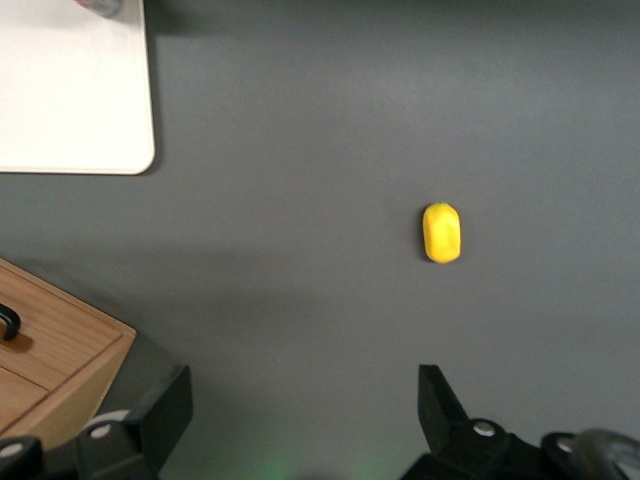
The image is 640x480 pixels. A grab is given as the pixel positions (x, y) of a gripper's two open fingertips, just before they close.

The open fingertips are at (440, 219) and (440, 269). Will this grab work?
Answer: No

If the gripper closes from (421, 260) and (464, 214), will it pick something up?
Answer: Yes

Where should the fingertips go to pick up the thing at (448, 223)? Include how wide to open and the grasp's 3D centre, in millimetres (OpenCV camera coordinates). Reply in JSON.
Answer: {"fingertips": [[414, 233], [461, 228]], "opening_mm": 65, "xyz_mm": [155, -12, 527]}

